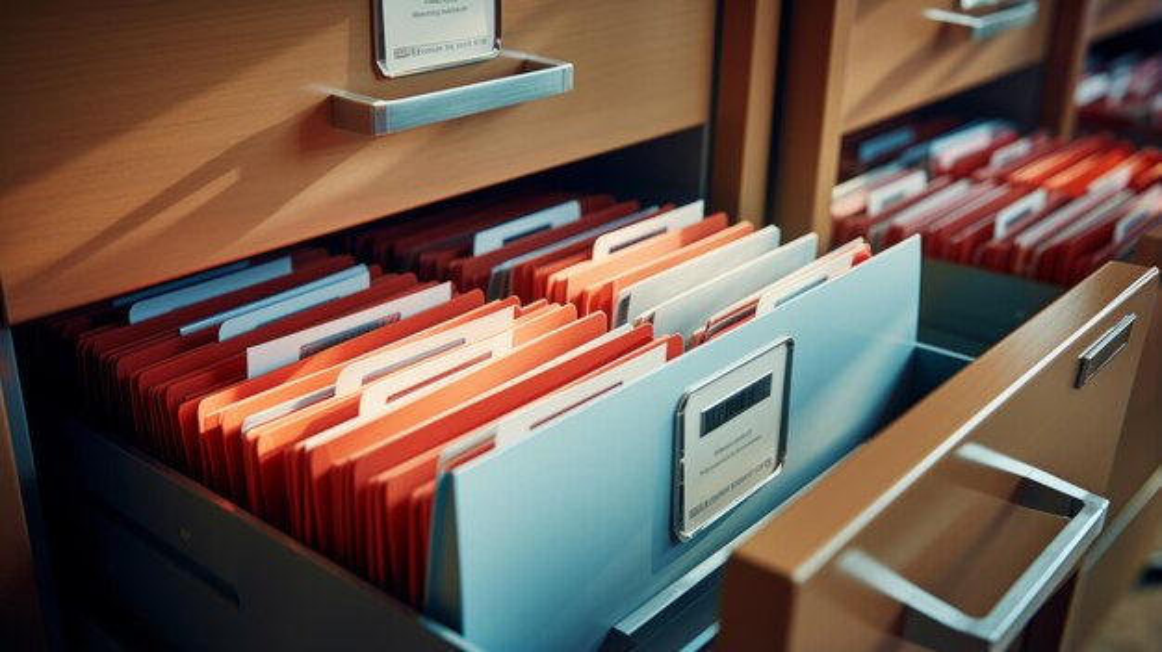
<question>depth from camera for the drawer label card near (730, 439)</question>
<answer>0.908 m</answer>
<question>i need the depth for the drawer handle near (451, 99)</question>
<answer>0.915 m</answer>
<question>Give me the longest visible dimension of the drawer label card near (730, 439).</question>
<answer>0.110 m</answer>
